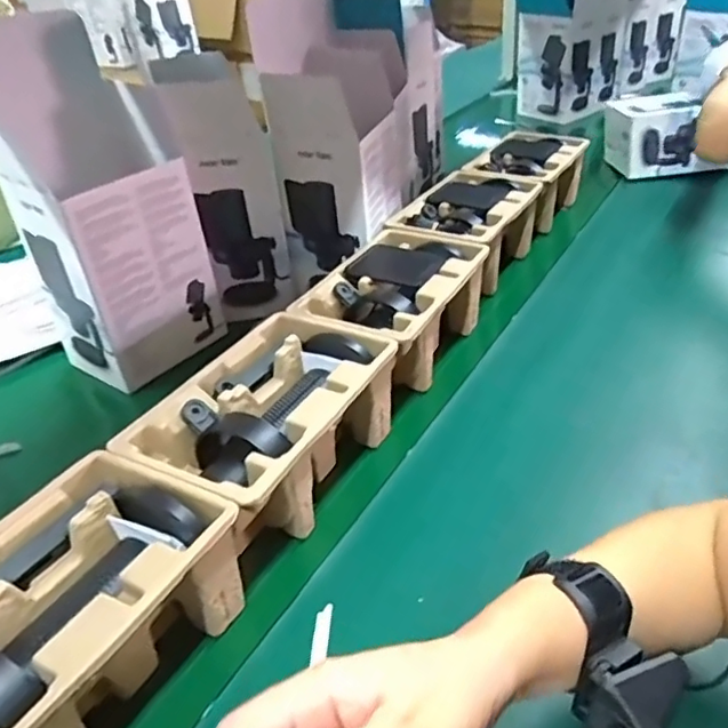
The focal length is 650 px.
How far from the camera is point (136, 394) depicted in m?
0.793

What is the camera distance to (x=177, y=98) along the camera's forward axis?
0.712 m

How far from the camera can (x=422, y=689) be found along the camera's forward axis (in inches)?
10.15

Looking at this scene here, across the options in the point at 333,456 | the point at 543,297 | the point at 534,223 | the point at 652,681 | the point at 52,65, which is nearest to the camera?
the point at 652,681

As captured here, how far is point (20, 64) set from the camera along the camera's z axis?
67.5cm

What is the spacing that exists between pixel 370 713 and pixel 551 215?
917mm

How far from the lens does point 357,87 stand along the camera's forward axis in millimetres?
859

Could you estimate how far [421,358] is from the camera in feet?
2.274

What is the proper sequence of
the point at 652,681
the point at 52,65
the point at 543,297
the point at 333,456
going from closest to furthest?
1. the point at 652,681
2. the point at 333,456
3. the point at 52,65
4. the point at 543,297

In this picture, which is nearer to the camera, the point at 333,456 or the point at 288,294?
the point at 333,456

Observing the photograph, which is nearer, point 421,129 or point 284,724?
point 284,724

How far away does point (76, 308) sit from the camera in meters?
0.740

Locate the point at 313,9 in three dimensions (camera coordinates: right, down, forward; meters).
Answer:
(-0.071, -0.520, 0.965)

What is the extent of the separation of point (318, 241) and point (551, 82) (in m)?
0.933

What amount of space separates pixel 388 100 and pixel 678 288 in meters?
0.476

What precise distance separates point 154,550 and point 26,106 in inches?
19.48

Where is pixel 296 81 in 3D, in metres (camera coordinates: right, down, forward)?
(-0.071, -0.309, 0.721)

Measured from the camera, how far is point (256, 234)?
32.43 inches

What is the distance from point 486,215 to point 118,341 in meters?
0.474

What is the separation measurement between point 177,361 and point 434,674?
60.7cm

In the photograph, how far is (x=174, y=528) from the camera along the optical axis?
0.480m

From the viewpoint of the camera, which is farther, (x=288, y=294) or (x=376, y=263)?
(x=288, y=294)

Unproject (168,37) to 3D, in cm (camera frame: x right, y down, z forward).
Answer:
(-52.6, -89.6, 184.8)
